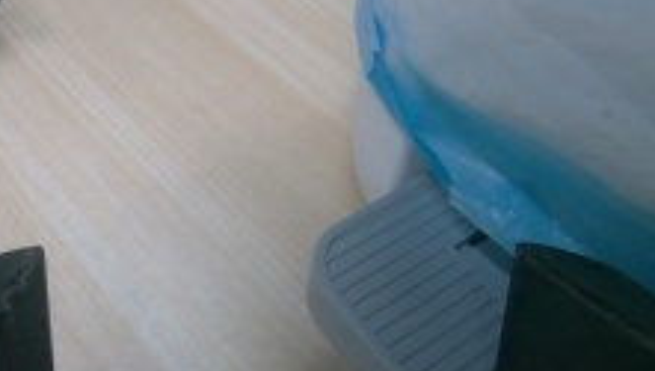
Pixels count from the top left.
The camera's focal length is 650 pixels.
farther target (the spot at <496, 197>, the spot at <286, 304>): the spot at <286, 304>
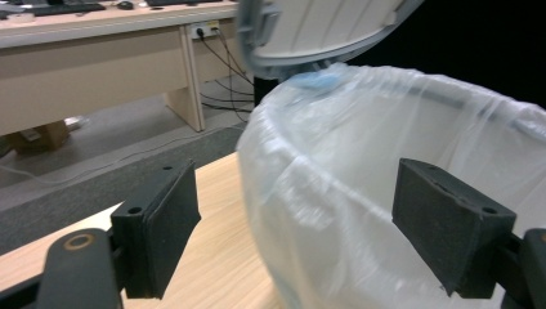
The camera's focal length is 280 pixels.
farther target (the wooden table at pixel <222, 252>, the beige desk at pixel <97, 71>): the beige desk
